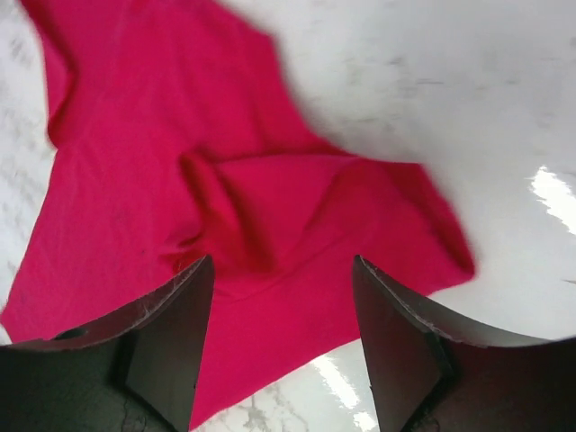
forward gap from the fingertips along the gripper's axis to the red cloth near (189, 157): 0.139 metres
